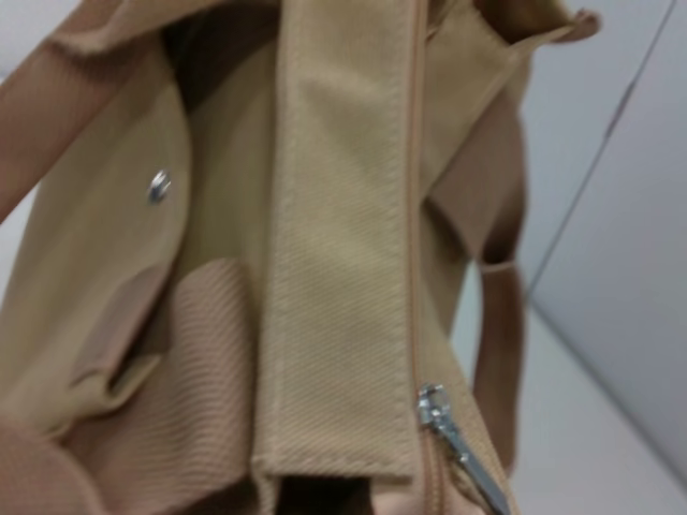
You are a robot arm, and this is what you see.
Between point (x=561, y=354) and point (x=667, y=426), the lens is nearest to point (x=667, y=426).
The direct distance between point (x=545, y=151) and point (x=625, y=185) works out to 11 cm.
The camera depth at point (x=625, y=185) is 55 cm.
Between point (x=667, y=484) and point (x=545, y=151), the one closer to the camera is point (x=667, y=484).
The distance between the lens and point (x=666, y=386) is 51 cm.
A straight line from point (x=561, y=354) to point (x=584, y=397) would be 5 cm long.
Looking through the camera, point (x=584, y=397) is about 55 cm away.
